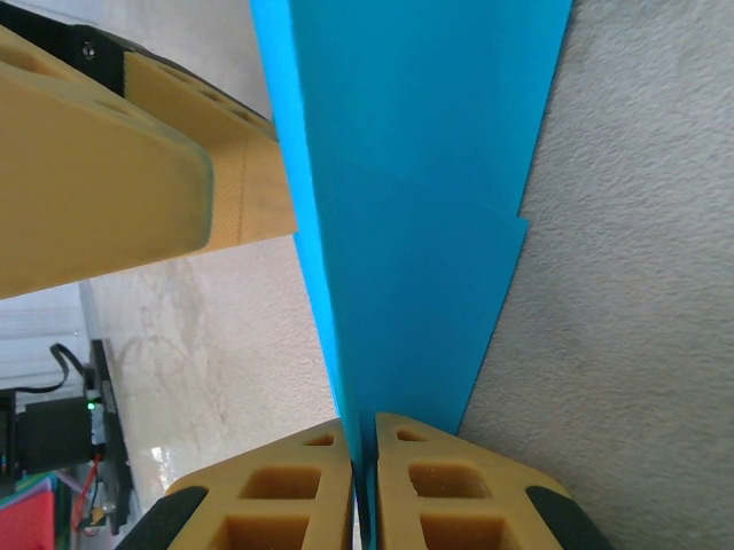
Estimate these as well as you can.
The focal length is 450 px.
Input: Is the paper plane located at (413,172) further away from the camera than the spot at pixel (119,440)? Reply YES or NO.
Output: NO
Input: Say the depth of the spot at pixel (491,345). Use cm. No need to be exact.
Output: Looks like 8 cm.
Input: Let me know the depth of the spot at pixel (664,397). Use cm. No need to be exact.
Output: Roughly 6 cm from the viewpoint.
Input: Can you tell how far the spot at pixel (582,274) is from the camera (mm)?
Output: It's about 69 mm away.
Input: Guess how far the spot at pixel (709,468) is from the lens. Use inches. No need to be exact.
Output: It's 2 in away.
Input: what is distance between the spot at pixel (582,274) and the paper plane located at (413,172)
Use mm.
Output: About 30 mm apart.
